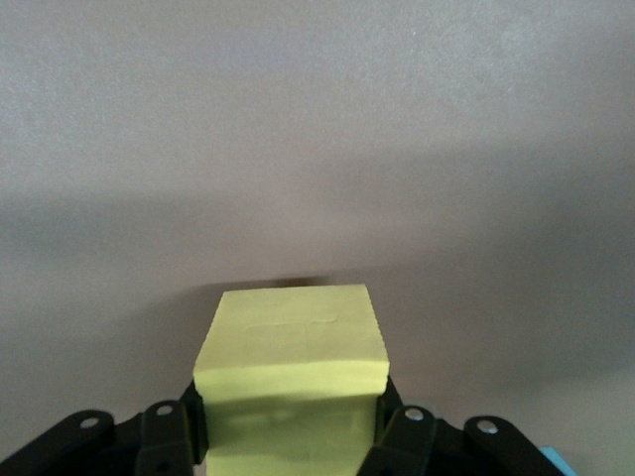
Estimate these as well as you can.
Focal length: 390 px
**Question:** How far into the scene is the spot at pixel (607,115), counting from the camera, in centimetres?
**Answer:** 20.0 cm

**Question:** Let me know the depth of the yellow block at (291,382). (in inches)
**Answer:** 5.1 in

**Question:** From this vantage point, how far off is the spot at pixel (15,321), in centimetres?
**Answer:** 19.4 cm

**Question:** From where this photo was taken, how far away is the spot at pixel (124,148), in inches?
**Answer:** 7.0 in

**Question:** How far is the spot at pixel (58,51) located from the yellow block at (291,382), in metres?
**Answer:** 0.169 m

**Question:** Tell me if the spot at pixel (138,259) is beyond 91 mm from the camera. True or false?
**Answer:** true

